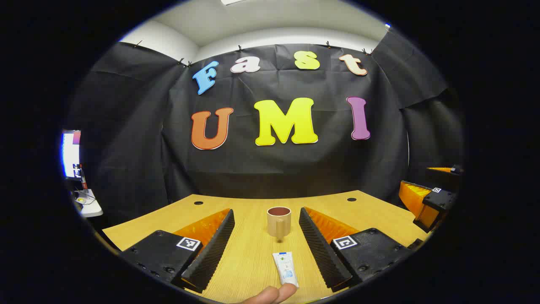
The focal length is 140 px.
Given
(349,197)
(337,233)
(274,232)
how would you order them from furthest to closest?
(349,197), (274,232), (337,233)

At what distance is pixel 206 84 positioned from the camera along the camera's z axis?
2.576ft

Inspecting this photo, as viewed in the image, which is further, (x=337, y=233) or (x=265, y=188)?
(x=265, y=188)

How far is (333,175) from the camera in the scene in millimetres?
689

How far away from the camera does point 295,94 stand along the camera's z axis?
0.718m

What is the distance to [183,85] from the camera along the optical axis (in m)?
0.758

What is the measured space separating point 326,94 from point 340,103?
10.4 cm

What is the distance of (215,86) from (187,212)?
0.891m

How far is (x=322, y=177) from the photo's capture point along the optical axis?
0.695m

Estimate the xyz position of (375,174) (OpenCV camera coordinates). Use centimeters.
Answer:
(65.3, 12.6, 61.6)

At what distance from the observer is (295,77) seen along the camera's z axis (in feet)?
2.393

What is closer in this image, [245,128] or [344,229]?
[344,229]

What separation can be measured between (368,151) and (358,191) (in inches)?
11.08

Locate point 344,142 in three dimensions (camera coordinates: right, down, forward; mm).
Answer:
(432, -90, 664)

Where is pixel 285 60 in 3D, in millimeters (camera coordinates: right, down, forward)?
(133, -794, 746)

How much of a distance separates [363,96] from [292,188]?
0.844 meters

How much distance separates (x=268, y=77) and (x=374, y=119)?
758 mm

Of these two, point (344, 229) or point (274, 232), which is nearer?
point (344, 229)

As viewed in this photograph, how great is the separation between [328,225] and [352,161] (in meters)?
0.729

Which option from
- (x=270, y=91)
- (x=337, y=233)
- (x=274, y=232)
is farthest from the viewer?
(x=270, y=91)

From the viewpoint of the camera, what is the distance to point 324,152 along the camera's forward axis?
2.212ft

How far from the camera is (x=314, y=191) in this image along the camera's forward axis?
27.57 inches

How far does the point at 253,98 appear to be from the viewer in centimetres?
74.4
